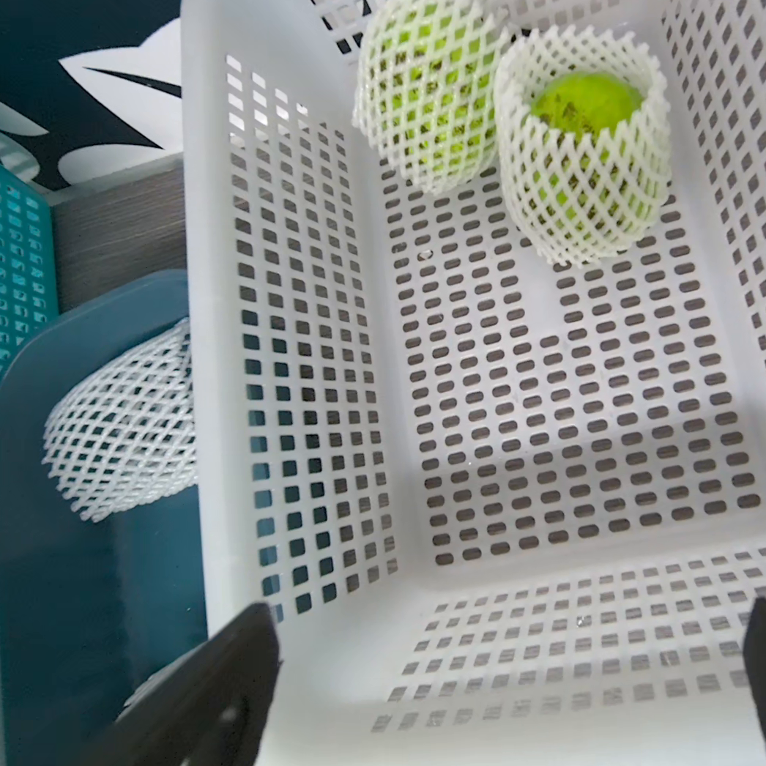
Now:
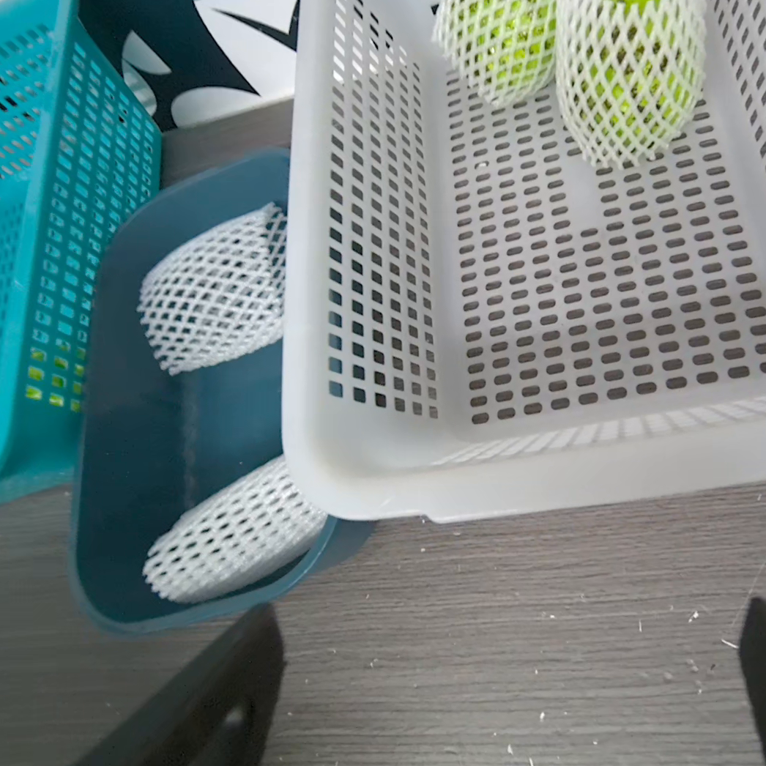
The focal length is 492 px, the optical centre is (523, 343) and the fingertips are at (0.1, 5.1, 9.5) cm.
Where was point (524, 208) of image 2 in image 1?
[476, 310]
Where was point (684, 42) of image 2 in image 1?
[645, 161]
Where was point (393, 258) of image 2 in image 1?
[329, 387]
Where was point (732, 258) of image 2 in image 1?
[705, 375]
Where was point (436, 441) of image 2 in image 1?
[399, 606]
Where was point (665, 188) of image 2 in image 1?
[630, 289]
